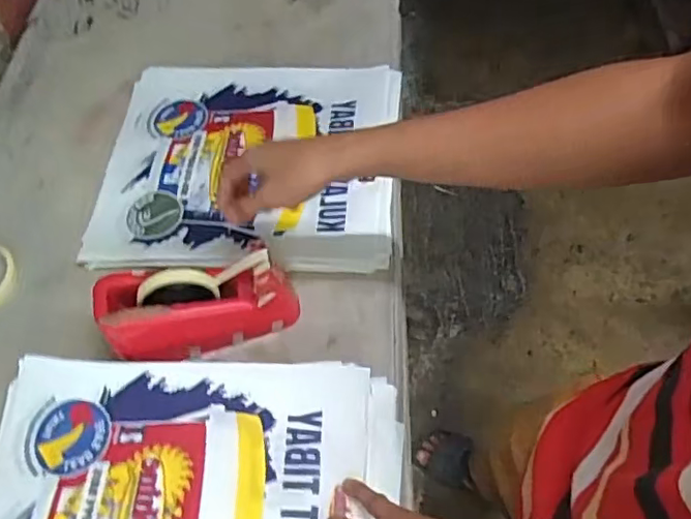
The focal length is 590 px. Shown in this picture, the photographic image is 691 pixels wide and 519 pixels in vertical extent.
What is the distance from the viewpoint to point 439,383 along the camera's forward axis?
144.4 cm

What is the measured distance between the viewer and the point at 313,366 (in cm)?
61.6

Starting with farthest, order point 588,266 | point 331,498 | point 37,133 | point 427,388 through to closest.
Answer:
1. point 588,266
2. point 427,388
3. point 37,133
4. point 331,498

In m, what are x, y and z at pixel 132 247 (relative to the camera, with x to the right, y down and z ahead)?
(-0.271, -0.015, 0.748)

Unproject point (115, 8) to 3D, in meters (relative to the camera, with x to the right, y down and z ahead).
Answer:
(-0.412, -0.448, 1.066)

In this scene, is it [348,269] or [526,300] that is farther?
[526,300]

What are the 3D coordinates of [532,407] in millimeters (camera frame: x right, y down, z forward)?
(437, 349, 1399)

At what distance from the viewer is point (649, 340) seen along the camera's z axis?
1.47 m

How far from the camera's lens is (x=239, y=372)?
1.994ft

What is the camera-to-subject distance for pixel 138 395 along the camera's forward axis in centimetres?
60.3

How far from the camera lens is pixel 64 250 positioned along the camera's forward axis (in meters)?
0.76

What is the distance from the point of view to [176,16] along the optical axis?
1041mm

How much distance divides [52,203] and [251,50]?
0.42 meters

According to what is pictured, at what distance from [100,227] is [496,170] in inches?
21.00

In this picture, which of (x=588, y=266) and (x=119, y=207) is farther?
(x=588, y=266)

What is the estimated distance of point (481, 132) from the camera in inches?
18.86

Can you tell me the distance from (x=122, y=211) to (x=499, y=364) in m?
1.02

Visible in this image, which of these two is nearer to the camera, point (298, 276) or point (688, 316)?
point (298, 276)

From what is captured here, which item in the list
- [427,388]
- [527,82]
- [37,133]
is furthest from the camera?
[527,82]

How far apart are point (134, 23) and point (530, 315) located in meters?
1.13

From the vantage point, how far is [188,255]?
2.413 ft

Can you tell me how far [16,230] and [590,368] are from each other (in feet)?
4.16

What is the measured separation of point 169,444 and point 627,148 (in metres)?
0.48
